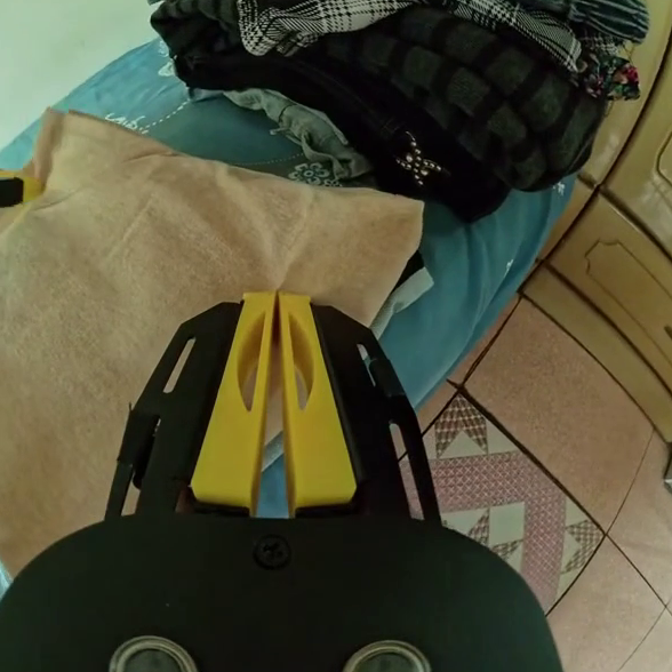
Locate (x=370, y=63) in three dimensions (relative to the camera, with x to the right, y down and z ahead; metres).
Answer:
(0.031, -0.174, 0.165)

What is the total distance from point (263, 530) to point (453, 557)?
35mm

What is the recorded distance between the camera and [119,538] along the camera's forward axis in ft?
0.136

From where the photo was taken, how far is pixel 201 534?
4.6 centimetres

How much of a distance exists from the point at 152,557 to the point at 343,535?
33 millimetres

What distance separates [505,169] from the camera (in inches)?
6.58

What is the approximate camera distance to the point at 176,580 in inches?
1.55

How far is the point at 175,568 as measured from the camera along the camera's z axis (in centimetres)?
4.1

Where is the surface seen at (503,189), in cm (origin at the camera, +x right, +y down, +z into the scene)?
(14.4, -11.6, 23.6)

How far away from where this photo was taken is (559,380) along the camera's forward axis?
0.759 m

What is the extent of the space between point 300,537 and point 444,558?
27mm

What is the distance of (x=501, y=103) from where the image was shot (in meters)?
0.138

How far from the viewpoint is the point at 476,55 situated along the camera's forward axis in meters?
0.127

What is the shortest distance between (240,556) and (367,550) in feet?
0.070

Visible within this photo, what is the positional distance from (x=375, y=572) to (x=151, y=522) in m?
0.040

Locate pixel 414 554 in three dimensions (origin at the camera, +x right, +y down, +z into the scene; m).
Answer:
(0.015, 0.039, 0.050)

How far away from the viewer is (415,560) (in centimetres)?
4.9
